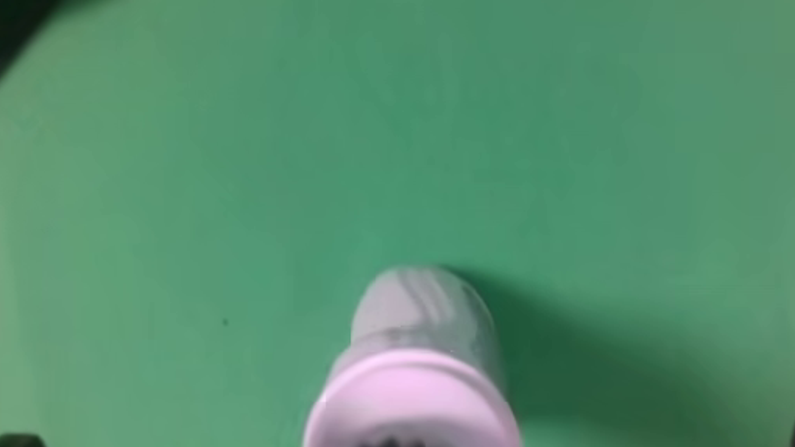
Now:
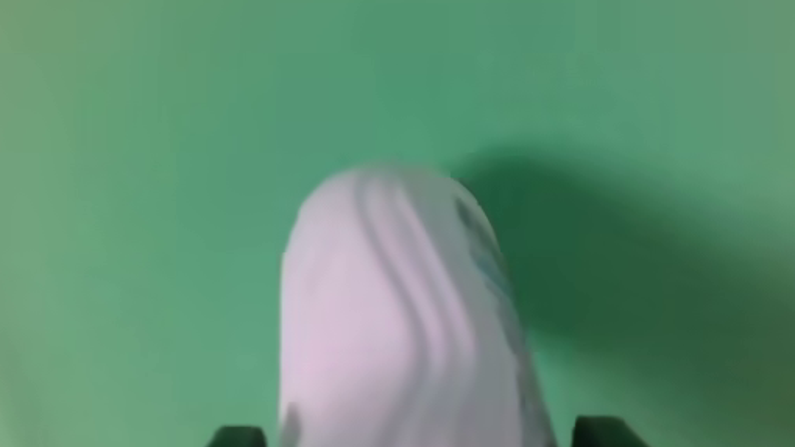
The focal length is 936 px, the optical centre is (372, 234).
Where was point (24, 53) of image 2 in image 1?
[111, 116]
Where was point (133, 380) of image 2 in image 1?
[159, 372]
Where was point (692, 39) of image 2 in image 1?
[589, 138]
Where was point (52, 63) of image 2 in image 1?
[131, 124]
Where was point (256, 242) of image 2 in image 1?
[266, 266]
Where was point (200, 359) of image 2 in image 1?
[213, 357]
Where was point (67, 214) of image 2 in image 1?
[126, 236]
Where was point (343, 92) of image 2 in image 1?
[341, 158]
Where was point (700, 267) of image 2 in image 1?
[594, 304]
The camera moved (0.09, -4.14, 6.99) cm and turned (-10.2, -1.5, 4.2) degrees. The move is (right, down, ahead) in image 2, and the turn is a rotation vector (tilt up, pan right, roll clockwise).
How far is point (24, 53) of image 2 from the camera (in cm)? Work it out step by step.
In image 1: (111, 116)
Lens distortion: small
Without the rotation = (111, 116) rotated by (10.2, 1.5, -4.2) degrees = (114, -38)
Disparity in y = -38 - 53 = -91 px
Pixels from centre = -38 - 234 = -272 px
Depth = (focal length * move down - pixels from centre * move ahead) / disparity = (936 * (-4.14) - (-272) * 6.99) / (-91) = (-3875.04 - (-1901.28)) / (-91) = -1973.76 / (-91) = 21.7 cm
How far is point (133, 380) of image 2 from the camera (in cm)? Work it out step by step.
In image 1: (159, 372)
Lens distortion: small
Without the rotation = (159, 372) rotated by (10.2, 1.5, -4.2) degrees = (191, 218)
Disparity in y = 218 - 380 = -162 px
Pixels from centre = 218 - 234 = -16 px
Depth = (focal length * move down - pixels from centre * move ahead) / disparity = (936 * (-4.14) - (-16) * 6.99) / (-162) = (-3875.04 - (-111.84)) / (-162) = -3763.2 / (-162) = 23.2 cm
